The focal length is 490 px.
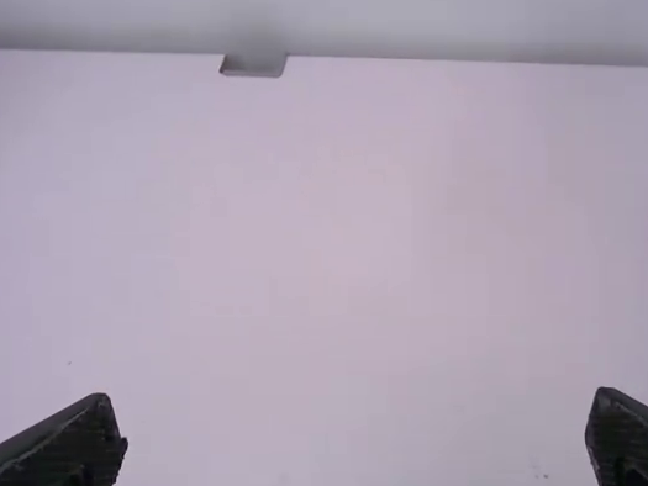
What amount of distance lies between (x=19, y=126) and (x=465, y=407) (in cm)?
47.4

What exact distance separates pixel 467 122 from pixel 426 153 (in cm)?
4.9

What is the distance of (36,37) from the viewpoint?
1.816ft

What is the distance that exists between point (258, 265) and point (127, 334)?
4.07 inches

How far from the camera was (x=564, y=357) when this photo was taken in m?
0.297

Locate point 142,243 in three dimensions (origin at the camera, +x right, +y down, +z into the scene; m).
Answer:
(-0.142, 0.000, 0.388)

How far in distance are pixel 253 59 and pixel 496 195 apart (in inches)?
11.38

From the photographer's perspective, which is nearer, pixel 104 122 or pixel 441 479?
pixel 441 479

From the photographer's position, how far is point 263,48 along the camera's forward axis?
1.658ft

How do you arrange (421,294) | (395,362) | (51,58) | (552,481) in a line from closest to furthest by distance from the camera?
(552,481) → (395,362) → (421,294) → (51,58)

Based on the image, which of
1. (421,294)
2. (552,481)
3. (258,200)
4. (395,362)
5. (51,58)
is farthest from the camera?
(51,58)

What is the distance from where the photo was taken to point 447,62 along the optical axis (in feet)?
1.475

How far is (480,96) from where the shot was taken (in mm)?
421

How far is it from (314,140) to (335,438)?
0.799ft

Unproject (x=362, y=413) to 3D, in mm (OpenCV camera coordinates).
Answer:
(24, 106, 298)

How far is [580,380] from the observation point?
0.288 meters

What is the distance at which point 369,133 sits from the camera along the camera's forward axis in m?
0.416

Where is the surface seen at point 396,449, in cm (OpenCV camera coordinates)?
(4.3, 12.3, 28.5)

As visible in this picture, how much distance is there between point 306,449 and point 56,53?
49.1 cm

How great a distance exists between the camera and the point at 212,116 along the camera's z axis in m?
0.451

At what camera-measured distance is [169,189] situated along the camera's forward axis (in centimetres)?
41.3

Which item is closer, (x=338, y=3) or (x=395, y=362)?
(x=395, y=362)

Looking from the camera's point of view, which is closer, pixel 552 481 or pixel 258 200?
pixel 552 481
